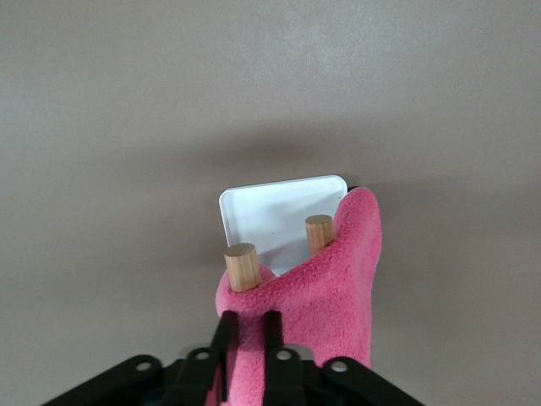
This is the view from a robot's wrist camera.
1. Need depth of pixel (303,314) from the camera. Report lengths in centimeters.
15.2 centimeters.
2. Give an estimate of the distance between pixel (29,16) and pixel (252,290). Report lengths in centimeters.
25.5 centimeters.
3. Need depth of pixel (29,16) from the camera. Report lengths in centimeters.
23.5 centimeters.
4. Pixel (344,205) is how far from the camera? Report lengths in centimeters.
21.1 centimeters.
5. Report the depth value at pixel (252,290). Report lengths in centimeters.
15.3 centimeters.
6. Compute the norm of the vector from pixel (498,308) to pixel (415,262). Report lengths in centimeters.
9.1 centimeters.
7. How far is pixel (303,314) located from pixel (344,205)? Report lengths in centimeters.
8.4 centimeters.
